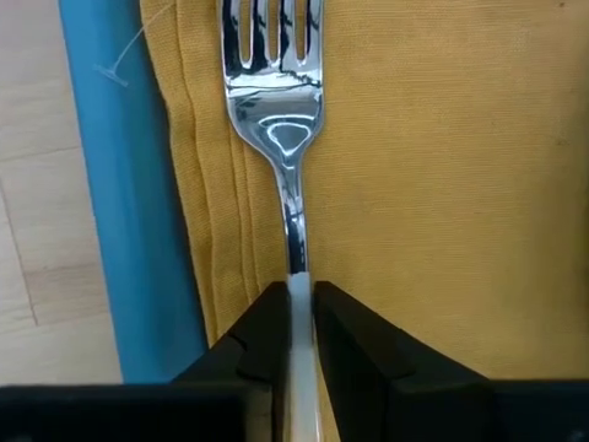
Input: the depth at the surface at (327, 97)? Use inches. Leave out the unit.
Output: 4.1
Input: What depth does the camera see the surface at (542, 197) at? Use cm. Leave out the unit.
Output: 11.7
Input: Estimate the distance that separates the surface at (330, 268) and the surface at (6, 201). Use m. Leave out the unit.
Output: 0.087
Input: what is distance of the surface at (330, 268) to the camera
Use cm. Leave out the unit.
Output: 10.9
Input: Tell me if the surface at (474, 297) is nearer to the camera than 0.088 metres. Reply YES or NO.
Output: NO.
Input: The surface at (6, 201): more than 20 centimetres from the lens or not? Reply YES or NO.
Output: NO.
